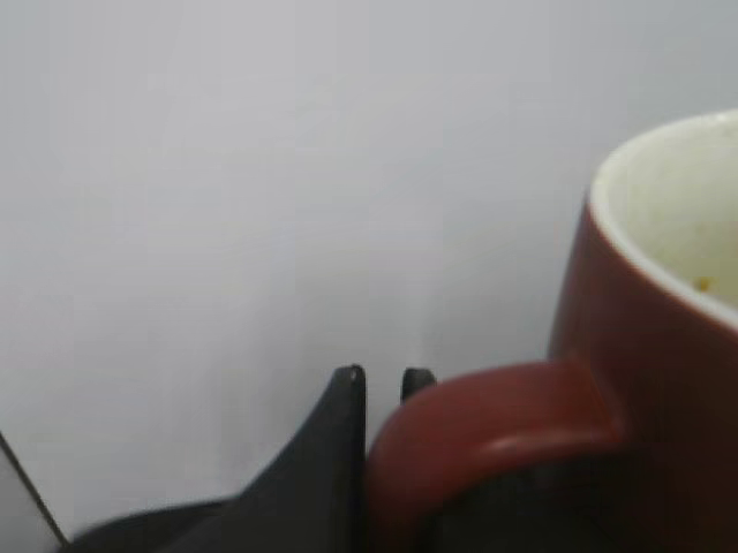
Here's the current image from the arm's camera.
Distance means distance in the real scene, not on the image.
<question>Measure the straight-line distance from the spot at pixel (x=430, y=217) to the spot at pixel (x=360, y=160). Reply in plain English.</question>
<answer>I'd say 4.0 cm.</answer>
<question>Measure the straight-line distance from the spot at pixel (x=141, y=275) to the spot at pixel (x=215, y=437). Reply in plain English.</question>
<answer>I'd say 10.2 cm.</answer>
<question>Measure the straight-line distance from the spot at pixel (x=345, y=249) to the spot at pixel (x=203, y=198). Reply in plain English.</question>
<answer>I'd say 6.7 cm.</answer>
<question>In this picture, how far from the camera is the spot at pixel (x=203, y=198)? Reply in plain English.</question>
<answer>The camera is 24.8 cm from the spot at pixel (x=203, y=198).</answer>
